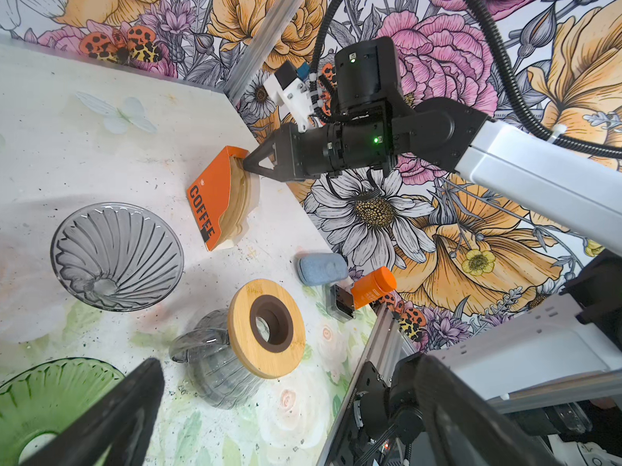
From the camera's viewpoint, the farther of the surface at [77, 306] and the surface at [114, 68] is the surface at [114, 68].
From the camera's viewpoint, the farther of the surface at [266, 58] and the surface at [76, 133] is the surface at [266, 58].
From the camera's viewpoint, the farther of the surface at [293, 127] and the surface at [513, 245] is the surface at [513, 245].
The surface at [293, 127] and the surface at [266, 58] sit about 52.5 cm from each other.
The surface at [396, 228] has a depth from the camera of 68.3 cm.
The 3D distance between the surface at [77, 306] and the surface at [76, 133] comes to 24.3 cm.
